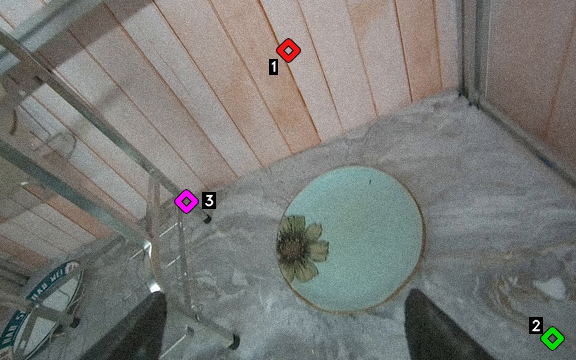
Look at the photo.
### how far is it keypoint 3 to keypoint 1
311 mm

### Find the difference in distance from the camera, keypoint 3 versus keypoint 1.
69 mm

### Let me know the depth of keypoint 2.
231 mm

